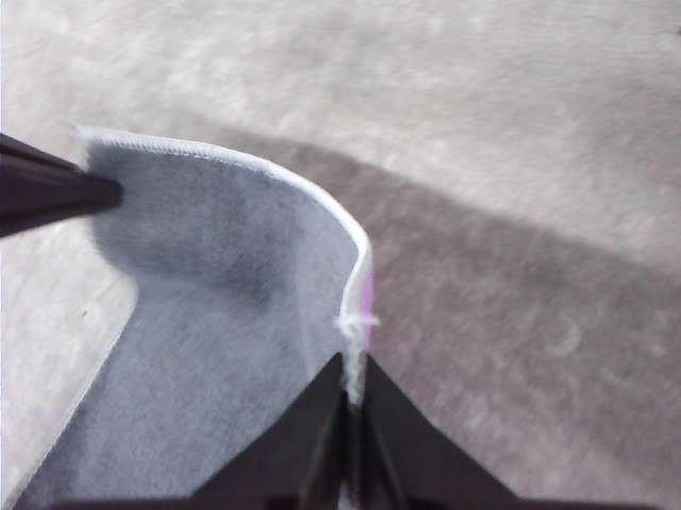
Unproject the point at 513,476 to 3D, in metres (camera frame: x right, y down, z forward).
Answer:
(0.057, 0.078, 0.170)

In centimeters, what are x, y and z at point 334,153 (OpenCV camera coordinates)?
(-0.8, -5.2, 24.7)

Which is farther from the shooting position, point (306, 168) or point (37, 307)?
point (37, 307)

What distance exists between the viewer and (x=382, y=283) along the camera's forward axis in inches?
8.38

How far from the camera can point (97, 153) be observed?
0.589ft

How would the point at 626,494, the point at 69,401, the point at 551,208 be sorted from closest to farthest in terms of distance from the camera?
the point at 626,494 < the point at 551,208 < the point at 69,401

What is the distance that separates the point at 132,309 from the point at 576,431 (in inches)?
9.25

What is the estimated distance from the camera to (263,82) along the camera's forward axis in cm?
28.7

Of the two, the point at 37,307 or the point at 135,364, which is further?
the point at 37,307

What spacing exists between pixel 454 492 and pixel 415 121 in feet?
0.623

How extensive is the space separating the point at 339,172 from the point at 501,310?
0.345ft

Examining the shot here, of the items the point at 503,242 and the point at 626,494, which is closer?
the point at 626,494

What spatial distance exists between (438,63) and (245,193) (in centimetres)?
11.8

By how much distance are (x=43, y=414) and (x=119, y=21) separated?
0.296 metres

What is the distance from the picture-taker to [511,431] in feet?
0.570

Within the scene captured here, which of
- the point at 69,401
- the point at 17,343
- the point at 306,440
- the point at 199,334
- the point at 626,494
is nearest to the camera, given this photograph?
the point at 306,440

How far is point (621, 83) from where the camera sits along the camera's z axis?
0.191m

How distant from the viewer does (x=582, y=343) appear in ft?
0.562

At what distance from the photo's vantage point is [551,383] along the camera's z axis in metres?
0.172

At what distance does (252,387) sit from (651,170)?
0.189 metres

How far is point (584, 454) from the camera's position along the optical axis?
16.2cm

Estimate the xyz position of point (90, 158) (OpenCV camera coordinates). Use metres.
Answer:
(-0.097, -0.036, 0.181)

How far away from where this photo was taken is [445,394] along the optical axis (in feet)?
0.616
